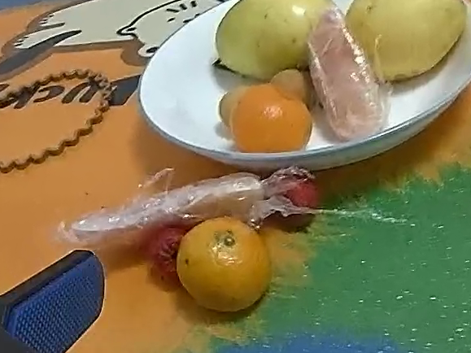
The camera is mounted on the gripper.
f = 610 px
Query: Would tapping the red fruit at (164,257) from the right move it closer to the middle of the image?
Options: no | yes
Result: no
Query: Cropping steadily from the left border, which object starts losing pixels first: the wrapped pomelo segment at (347,75) or the loose orange at (222,264)?
Options: the wrapped pomelo segment | the loose orange
Result: the loose orange
Query: If the camera image were flipped horizontally, on which side of the wrapped pomelo segment at (347,75) would the red fruit at (164,257) appear, right or left?
Options: left | right
Result: right
